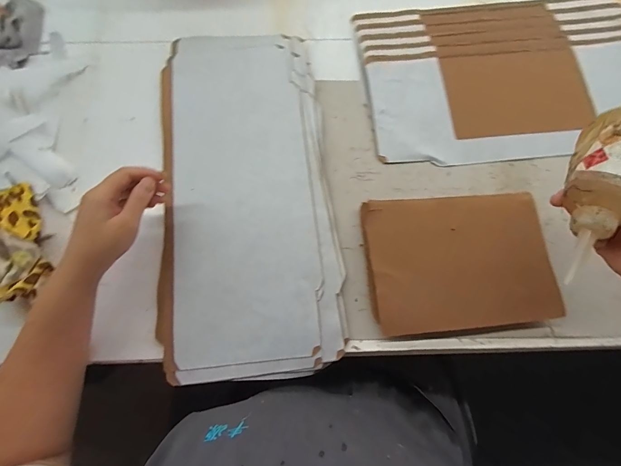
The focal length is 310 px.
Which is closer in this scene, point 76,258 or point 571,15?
point 76,258

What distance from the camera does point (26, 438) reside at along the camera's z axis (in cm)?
29.3

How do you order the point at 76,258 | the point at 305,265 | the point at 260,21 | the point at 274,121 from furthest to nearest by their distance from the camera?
the point at 260,21, the point at 274,121, the point at 305,265, the point at 76,258

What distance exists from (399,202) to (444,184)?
8.1cm

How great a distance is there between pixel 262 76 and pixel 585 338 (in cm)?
51.8

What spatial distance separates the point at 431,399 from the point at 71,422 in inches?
16.97

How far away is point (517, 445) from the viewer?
484 millimetres

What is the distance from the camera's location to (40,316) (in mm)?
291

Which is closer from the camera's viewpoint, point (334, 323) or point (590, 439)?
point (334, 323)

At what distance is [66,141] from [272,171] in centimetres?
28.6

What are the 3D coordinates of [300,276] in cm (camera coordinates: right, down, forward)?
(-1.2, 5.1, 37.1)

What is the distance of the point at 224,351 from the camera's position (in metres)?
0.346

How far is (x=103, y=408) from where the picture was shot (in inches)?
20.43

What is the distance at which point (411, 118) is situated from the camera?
43.8 cm

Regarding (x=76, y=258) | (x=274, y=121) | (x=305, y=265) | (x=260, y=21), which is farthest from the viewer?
(x=260, y=21)

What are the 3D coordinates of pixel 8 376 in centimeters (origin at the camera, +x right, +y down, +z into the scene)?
(-27.5, 13.1, 28.6)

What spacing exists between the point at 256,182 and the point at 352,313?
20.3cm

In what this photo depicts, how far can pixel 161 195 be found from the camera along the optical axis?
0.391 m

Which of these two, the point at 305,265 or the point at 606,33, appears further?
the point at 606,33

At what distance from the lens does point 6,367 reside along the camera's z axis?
289 millimetres

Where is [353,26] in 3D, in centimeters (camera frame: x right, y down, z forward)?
(6.6, -32.0, 48.7)

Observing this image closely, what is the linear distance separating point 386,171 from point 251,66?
242 millimetres

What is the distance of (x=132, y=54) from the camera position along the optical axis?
0.454 metres
